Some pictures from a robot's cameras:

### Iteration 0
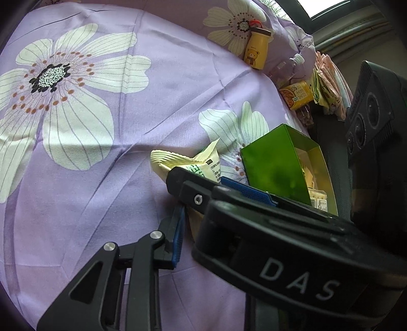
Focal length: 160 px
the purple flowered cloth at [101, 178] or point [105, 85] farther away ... point [105, 85]
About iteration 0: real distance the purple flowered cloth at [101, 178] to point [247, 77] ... 361 millimetres

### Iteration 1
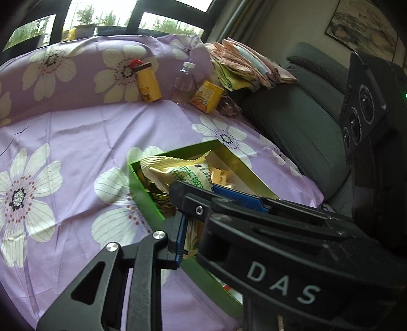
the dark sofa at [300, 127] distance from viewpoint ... 627 millimetres
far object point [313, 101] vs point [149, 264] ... point [313, 101]
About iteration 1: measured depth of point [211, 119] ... 571 millimetres
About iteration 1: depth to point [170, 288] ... 167 millimetres
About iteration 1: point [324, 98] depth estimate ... 618 millimetres
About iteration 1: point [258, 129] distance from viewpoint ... 743 millimetres
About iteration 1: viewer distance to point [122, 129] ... 343 millimetres
